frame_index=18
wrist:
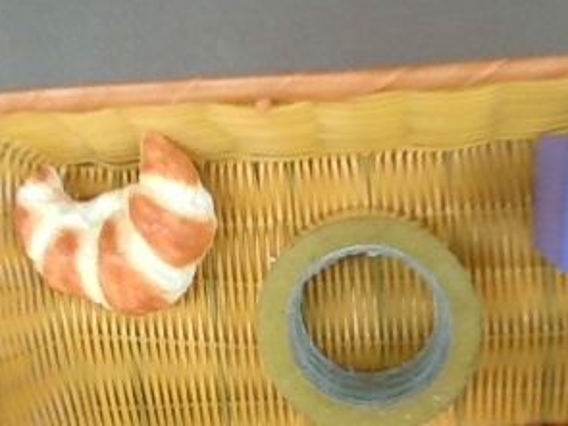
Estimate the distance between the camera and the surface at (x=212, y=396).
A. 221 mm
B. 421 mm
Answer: B. 421 mm
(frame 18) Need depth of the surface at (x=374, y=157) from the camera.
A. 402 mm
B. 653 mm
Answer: A. 402 mm
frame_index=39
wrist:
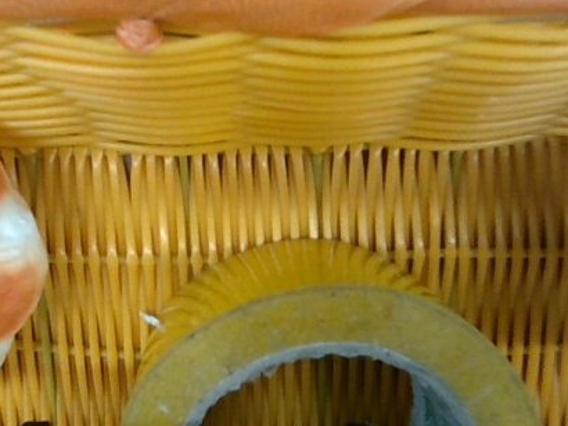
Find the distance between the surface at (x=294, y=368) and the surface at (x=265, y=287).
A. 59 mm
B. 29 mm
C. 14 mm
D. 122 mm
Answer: A. 59 mm
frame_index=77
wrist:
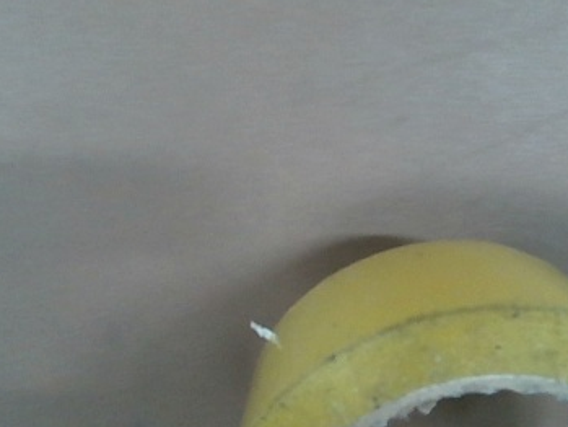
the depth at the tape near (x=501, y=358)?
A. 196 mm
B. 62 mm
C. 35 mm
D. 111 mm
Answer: D. 111 mm
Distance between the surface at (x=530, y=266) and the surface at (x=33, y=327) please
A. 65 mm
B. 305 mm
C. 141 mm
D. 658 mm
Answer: C. 141 mm
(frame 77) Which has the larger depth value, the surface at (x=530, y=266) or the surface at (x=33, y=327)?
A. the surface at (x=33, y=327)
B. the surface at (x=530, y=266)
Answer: A. the surface at (x=33, y=327)
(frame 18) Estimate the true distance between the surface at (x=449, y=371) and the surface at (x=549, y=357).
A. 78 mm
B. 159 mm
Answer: A. 78 mm
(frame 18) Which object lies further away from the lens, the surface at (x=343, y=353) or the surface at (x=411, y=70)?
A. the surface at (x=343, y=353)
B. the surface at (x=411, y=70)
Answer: A. the surface at (x=343, y=353)
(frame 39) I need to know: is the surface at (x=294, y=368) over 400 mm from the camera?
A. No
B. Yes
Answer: A. No
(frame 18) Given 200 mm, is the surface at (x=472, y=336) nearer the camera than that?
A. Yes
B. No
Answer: B. No
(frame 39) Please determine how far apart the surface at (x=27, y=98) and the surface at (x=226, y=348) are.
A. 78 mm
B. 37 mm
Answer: A. 78 mm
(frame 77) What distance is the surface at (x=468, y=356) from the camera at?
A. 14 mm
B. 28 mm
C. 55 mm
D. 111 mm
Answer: D. 111 mm
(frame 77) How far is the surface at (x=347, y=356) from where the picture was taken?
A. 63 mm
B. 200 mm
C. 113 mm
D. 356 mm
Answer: C. 113 mm
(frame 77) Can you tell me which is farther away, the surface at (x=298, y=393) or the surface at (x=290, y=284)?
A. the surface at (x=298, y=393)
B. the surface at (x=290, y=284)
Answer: B. the surface at (x=290, y=284)
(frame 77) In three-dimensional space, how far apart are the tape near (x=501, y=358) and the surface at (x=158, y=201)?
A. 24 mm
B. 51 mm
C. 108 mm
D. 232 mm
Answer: C. 108 mm
